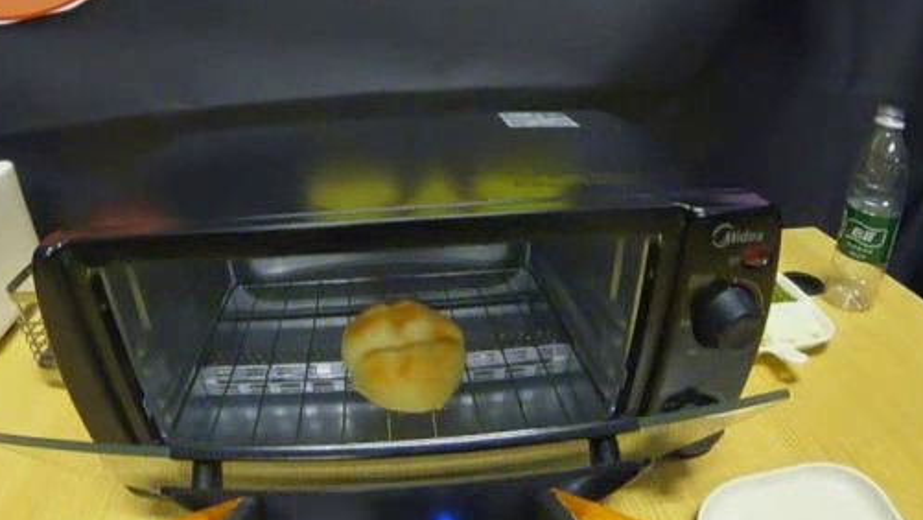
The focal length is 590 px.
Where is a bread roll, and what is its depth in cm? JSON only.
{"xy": [402, 340], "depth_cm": 28.2}
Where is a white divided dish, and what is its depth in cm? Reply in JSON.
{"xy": [804, 519], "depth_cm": 24.0}
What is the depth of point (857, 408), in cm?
31.3
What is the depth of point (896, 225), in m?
0.380
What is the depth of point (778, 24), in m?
0.577
